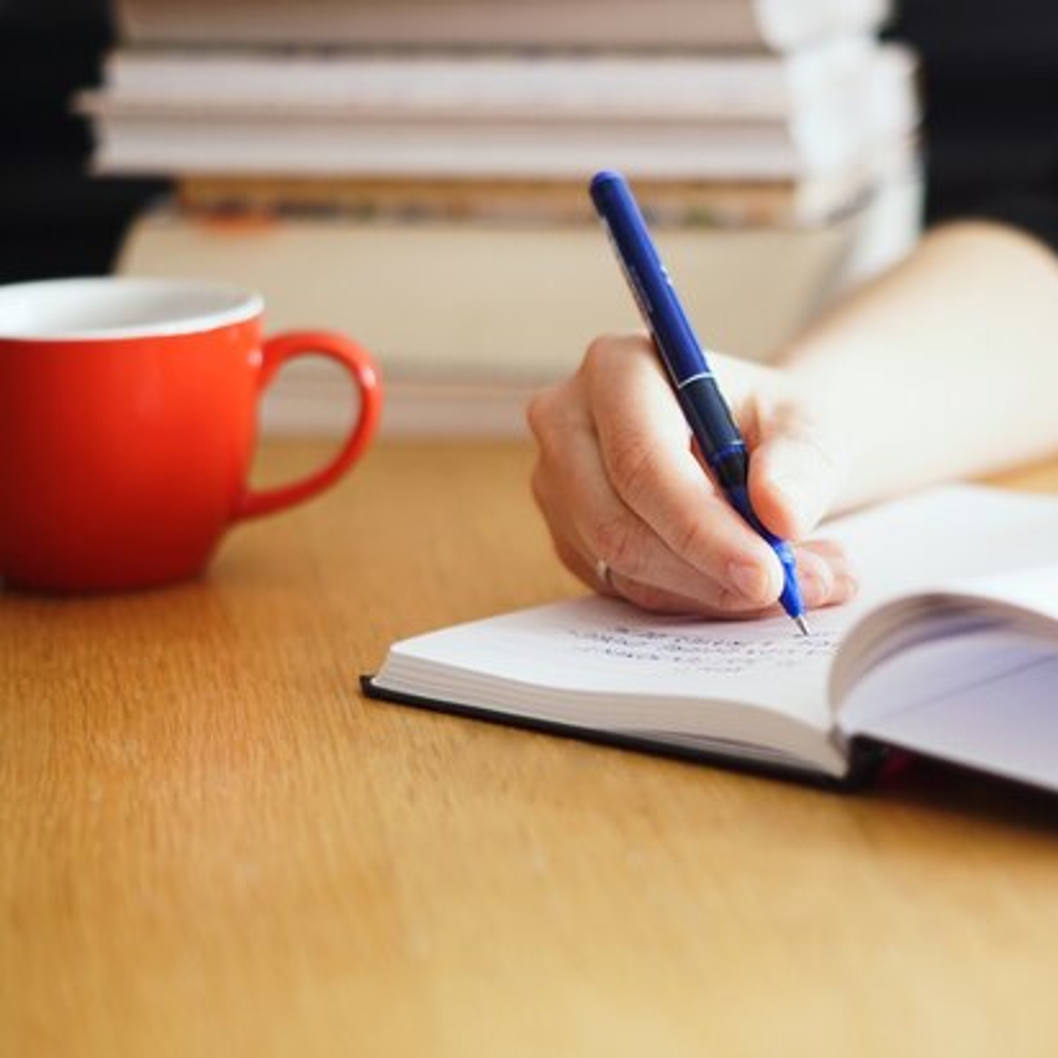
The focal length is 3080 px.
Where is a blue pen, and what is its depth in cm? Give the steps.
Location: (689, 371)
Edge pixels: (597, 175), (807, 633)
Size in the image = √((807 − 597)² + (633 − 175)²) = 504 px
Actual size ≈ 11.7 cm
Depth = focal length × actual size ÷ size in the image = 3080 × 11.7 ÷ 504 = 71.5 cm
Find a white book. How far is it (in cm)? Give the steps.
Location: (509, 139)
Edge pixels: (101, 139), (918, 124)
Size in the image = √((918 − 101)² + (139 − 124)²) = 817 px
Actual size ≈ 26.1 cm
Depth = focal length × actual size ÷ size in the image = 3080 × 26.1 ÷ 817 = 98.4 cm
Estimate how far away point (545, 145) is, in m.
0.980
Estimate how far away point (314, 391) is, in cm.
99.2
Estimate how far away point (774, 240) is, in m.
0.978
